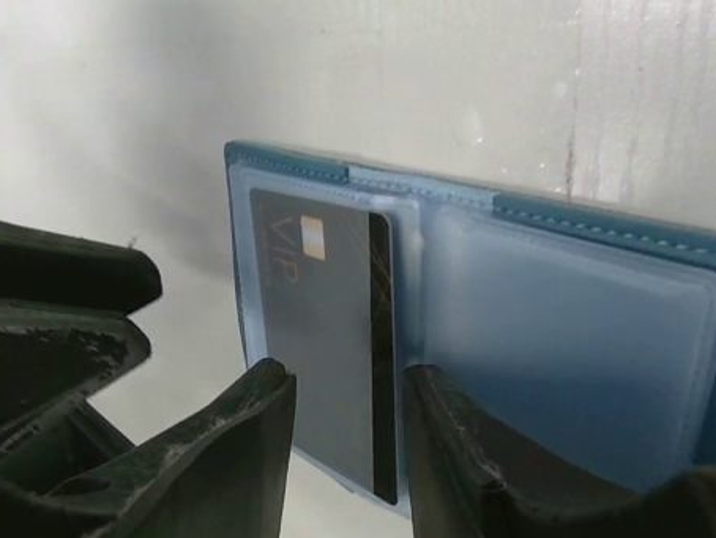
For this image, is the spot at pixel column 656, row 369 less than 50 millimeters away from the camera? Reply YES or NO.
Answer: NO
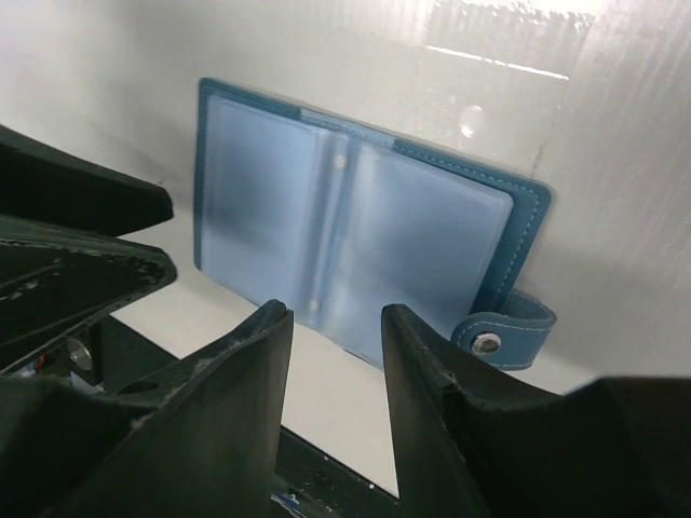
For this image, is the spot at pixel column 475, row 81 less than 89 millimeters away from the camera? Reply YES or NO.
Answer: NO
